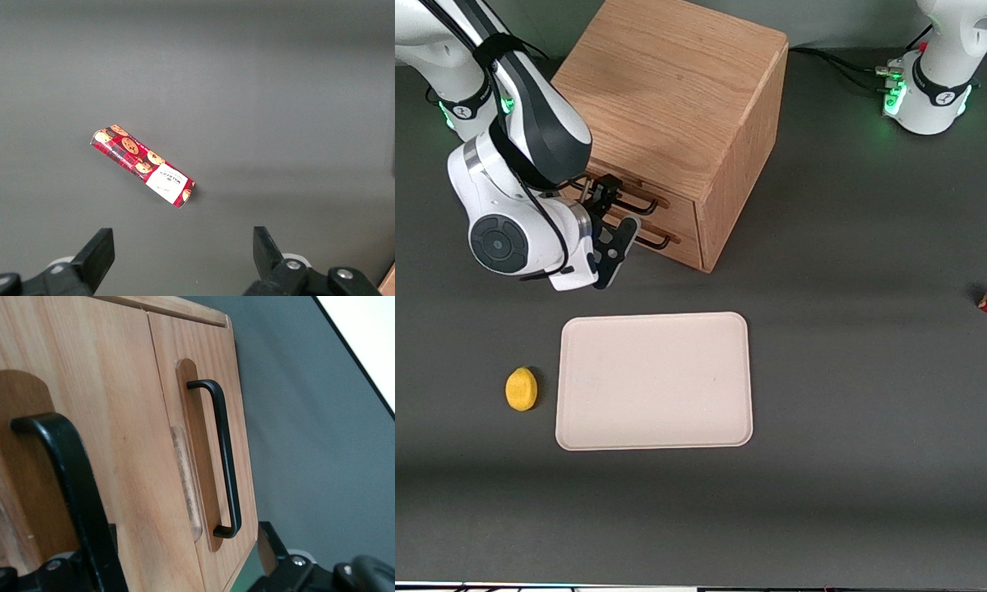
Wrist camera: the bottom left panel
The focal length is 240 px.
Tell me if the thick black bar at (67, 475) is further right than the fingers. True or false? false
